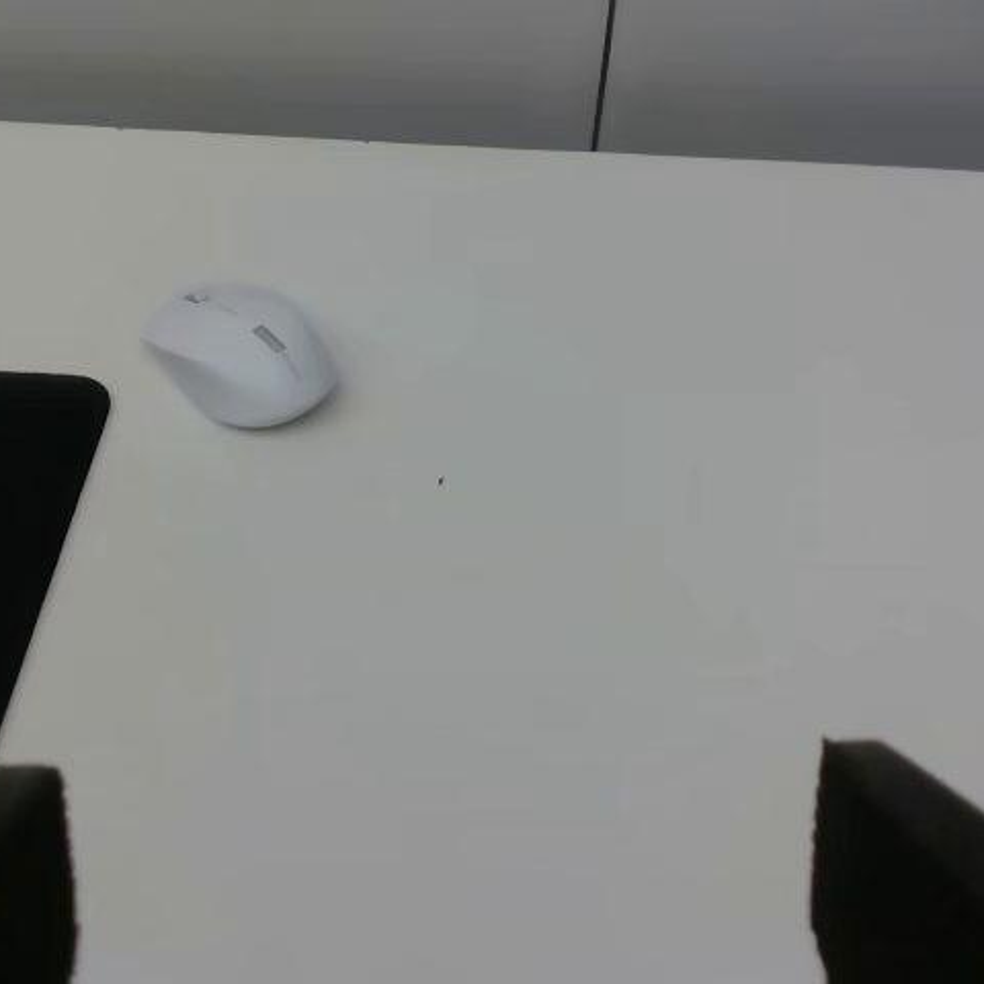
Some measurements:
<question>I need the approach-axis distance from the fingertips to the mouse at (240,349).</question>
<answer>39.6 centimetres.</answer>
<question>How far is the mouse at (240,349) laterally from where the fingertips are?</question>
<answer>6.8 centimetres left.</answer>
